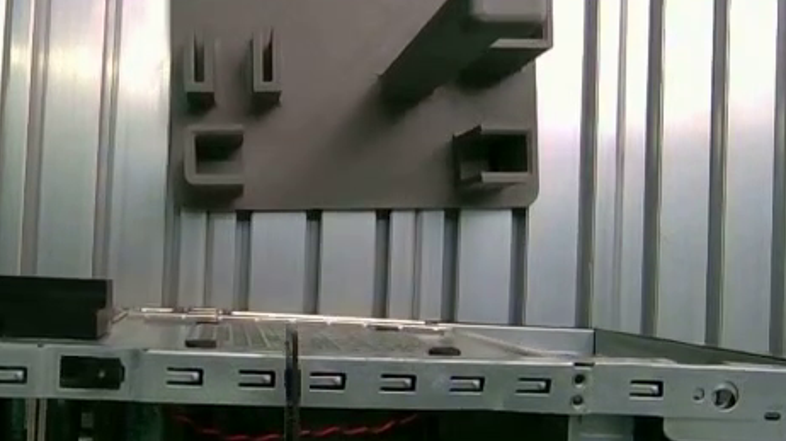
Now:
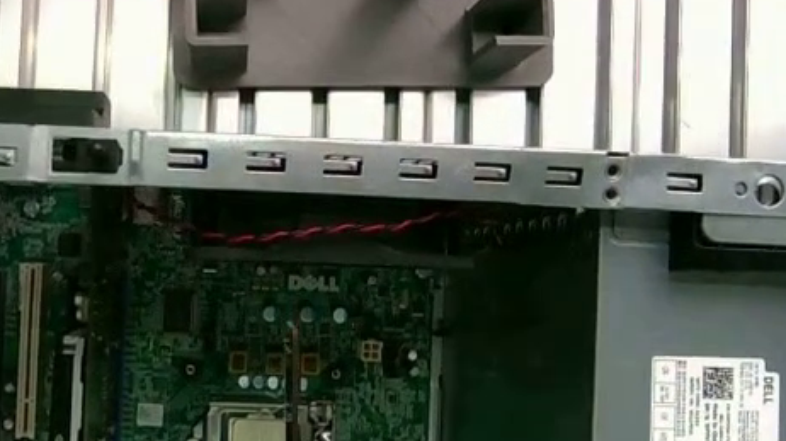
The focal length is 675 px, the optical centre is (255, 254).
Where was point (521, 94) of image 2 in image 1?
[507, 213]
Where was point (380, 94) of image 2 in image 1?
[371, 214]
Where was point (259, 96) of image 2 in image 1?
[255, 217]
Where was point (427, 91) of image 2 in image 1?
[417, 211]
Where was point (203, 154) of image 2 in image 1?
[199, 372]
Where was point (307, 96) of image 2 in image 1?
[301, 216]
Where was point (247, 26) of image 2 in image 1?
[243, 154]
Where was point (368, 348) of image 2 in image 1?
out of view
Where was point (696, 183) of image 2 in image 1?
[657, 389]
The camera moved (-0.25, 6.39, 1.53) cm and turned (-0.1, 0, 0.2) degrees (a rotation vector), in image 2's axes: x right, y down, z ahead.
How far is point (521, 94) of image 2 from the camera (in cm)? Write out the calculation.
In image 1: (507, 213)
Lens distortion: small
Corrected for the turn = (507, 213) rotated by (0.1, 0, -0.2) degrees = (507, 211)
Disparity in y = 211 − 94 = 117 px
Pixels from centre = 211 − 254 = -43 px
Depth = (focal length × move down − pixels from centre × move ahead) ÷ disparity = (675 × 6.39 − (-43) × 1.53) ÷ 117 = (4313.25 − (-65.79)) ÷ 117 = 4379.04 ÷ 117 = 37.4 cm
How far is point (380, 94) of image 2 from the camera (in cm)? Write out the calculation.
In image 1: (371, 214)
Lens distortion: small
Corrected for the turn = (371, 214) rotated by (0.1, 0, -0.2) degrees = (371, 212)
Disparity in y = 212 − 94 = 118 px
Pixels from centre = 212 − 254 = -42 px
Depth = (focal length × move down − pixels from centre × move ahead) ÷ disparity = (675 × 6.39 − (-42) × 1.53) ÷ 118 = (4313.25 − (-64.26)) ÷ 118 = 4377.51 ÷ 118 = 37.1 cm
